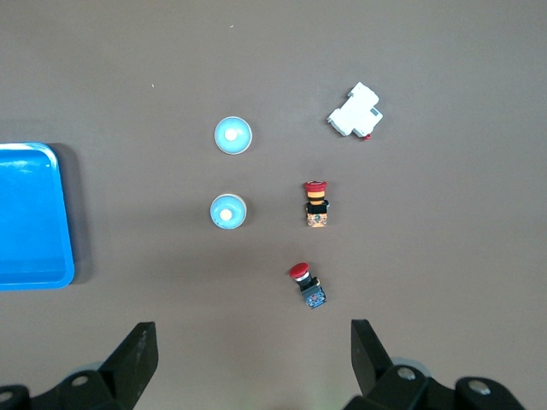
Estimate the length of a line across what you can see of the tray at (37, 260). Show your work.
Real size: about 26.6 cm
Edge pixels: (37, 143), (37, 288)
Size in the image = 288 - 143 = 145 px
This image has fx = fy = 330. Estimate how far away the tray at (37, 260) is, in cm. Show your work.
Depth = focal length * real size / size in the image = 330 * 26.6 / 145 = 60.5 cm
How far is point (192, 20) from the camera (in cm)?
54.6
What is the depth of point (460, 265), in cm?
60.6
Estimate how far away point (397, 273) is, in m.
0.61
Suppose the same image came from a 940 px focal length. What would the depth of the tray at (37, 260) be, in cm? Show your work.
Depth = focal length * real size / size in the image = 940 * 26.6 / 145 = 172.4 cm
